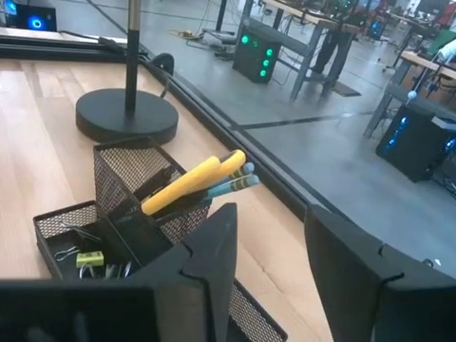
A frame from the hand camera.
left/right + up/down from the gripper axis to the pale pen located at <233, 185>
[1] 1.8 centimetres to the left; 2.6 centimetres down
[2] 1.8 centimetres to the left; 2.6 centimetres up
[1]
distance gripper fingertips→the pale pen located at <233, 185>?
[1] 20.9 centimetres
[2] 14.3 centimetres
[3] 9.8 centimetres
[3]
